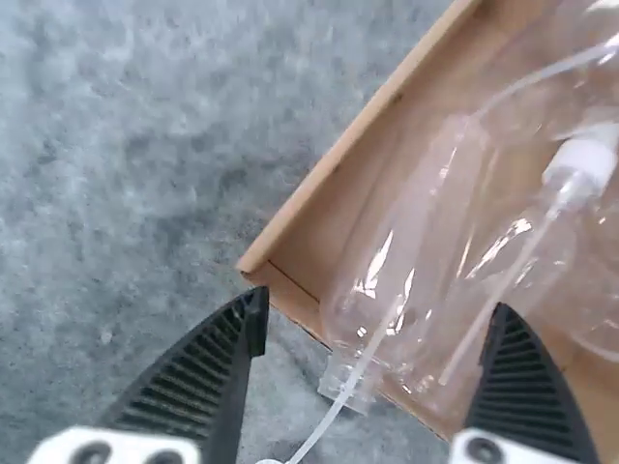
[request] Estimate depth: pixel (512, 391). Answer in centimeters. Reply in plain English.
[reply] In camera coordinates, pixel (512, 391) has a depth of 9.1 cm.
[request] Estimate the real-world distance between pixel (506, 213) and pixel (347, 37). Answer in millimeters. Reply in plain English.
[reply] The segment joining pixel (506, 213) and pixel (347, 37) has a length of 108 mm.
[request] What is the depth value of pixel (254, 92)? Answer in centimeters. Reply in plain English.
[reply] Pixel (254, 92) lies at roughly 20.0 cm from the camera.
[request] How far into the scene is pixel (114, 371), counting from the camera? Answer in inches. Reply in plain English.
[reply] The z-distance from the camera to pixel (114, 371) is 8.0 in.
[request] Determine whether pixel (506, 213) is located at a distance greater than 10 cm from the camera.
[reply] yes
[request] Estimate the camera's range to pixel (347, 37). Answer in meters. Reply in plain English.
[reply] Looking through the camera, pixel (347, 37) is about 0.201 m away.
